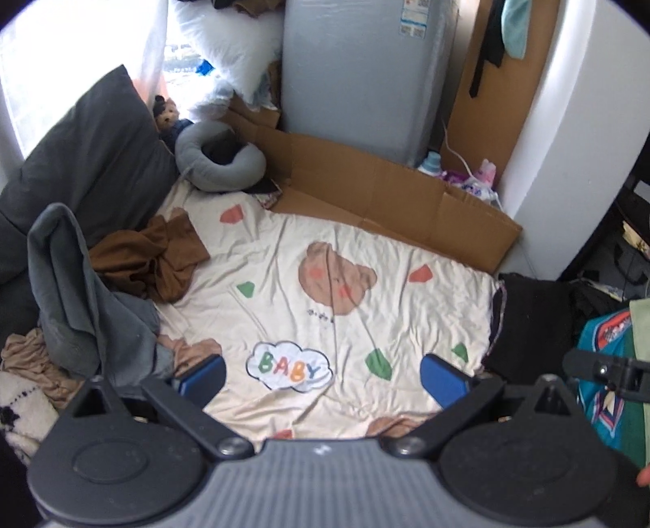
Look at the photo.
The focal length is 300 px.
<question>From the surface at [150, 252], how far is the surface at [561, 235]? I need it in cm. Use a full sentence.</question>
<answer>The segment joining the surface at [150, 252] and the surface at [561, 235] has a length of 110.0cm.</answer>
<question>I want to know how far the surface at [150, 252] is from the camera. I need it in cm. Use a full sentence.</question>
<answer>The range from the camera to the surface at [150, 252] is 67.6cm.</answer>
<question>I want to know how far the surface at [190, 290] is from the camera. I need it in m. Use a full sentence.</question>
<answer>From where the picture was taken, the surface at [190, 290] is about 0.699m away.</answer>
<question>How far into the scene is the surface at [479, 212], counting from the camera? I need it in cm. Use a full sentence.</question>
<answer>Relative to the camera, the surface at [479, 212] sits at a depth of 67.8cm.</answer>
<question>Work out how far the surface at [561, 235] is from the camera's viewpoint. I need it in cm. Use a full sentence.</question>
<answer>The depth of the surface at [561, 235] is 62.1cm.</answer>
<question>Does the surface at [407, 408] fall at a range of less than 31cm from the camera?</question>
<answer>No</answer>
